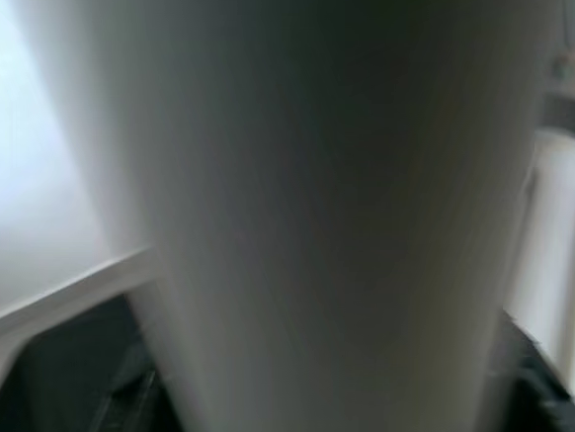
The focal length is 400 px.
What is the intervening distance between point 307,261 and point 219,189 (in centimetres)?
2.1

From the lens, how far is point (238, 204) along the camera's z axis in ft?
0.24

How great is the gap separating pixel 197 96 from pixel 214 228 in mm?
25

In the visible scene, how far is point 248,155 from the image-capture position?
68 millimetres

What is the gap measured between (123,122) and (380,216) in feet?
0.11

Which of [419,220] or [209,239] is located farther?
[209,239]

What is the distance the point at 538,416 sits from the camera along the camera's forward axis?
0.06 m

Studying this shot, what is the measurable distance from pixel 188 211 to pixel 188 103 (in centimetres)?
2.1

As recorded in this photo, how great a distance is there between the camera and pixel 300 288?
6.5 cm

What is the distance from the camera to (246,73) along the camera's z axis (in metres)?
0.06

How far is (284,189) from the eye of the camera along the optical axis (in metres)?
0.07

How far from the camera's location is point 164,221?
8.2 centimetres

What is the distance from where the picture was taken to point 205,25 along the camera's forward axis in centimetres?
6.1

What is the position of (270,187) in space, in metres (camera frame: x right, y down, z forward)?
(-0.003, -0.005, 0.069)

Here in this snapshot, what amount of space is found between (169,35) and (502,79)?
5.1cm

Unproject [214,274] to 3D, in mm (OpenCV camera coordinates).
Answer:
(-15, 12, 80)

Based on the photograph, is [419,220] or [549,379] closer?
[419,220]

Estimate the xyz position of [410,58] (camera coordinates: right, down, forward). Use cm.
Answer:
(1.6, -2.0, 5.1)

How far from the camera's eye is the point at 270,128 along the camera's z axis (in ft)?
0.21

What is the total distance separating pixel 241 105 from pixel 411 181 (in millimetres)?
30
